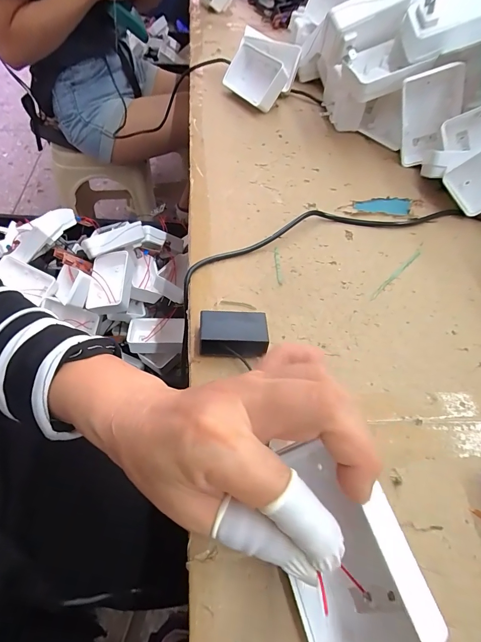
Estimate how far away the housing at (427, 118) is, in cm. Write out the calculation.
Endpoints: (423, 72), (421, 164)
Actual size ≈ 10.5 cm
Size in pixels = sqrt((423 - 421)^2 + (164 - 72)^2) = 92 px
Focal length ≈ 340 px
Distance = focal length * actual size / size in pixels = 340 * 10.5 / 92 = 38.8 cm
